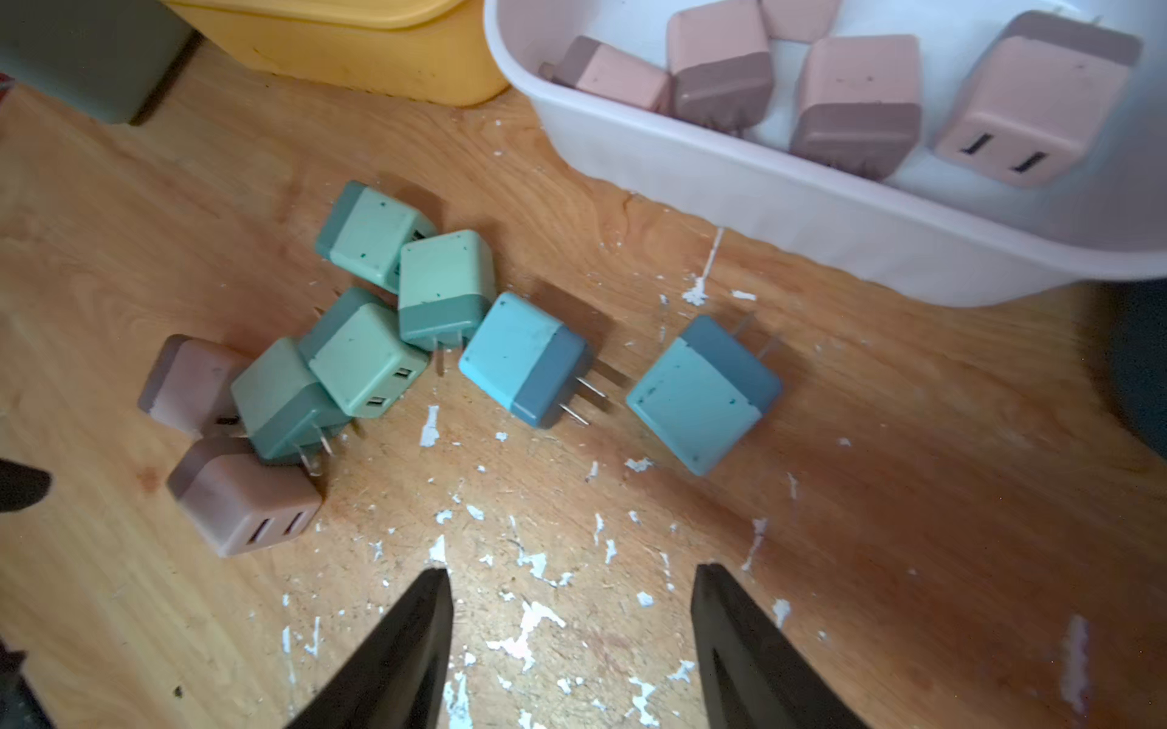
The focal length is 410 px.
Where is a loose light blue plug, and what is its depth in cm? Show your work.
Location: (700, 397)
Endpoints: (662, 441), (746, 348)
Size in the image = √((746 - 662)² + (441 - 348)²) = 125 px
Actual size ≈ 4.5 cm
Depth = focal length × actual size / size in the image = 410 × 4.5 / 125 = 14.8 cm
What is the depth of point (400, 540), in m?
0.194
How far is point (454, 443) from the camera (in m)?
0.198
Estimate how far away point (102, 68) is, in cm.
26.3
